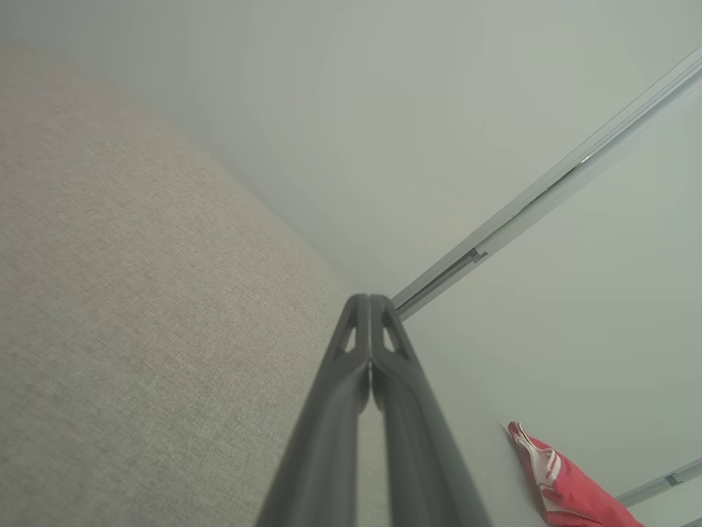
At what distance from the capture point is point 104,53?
0.65 metres

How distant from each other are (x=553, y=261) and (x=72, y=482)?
801 millimetres

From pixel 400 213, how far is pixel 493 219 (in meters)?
0.19

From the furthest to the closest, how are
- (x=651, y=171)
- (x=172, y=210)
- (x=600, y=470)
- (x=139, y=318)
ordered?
(x=600, y=470)
(x=651, y=171)
(x=172, y=210)
(x=139, y=318)

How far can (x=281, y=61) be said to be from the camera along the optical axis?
0.62 meters

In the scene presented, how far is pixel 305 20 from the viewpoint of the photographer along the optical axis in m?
0.58

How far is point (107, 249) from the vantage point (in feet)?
0.76

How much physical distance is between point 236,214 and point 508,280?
0.61 meters

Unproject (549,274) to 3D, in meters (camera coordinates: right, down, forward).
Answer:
(0.427, 0.025, 0.748)

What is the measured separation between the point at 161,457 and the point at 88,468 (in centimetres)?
3.0

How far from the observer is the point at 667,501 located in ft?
3.16

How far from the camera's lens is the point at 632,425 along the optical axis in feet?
2.89

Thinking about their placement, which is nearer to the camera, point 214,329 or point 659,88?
point 214,329

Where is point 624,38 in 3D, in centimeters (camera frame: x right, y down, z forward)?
(44.7, -36.8, 53.5)

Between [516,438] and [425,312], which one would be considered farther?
[425,312]

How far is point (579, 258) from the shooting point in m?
0.72

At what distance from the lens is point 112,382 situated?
0.592 feet

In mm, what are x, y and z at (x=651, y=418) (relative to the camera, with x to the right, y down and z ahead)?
(768, 398, 862)

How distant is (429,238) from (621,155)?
38.3 centimetres

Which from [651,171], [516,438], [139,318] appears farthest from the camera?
[651,171]

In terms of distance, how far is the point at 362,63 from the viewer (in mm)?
603

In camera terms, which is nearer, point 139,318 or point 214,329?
point 139,318

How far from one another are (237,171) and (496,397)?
820 mm
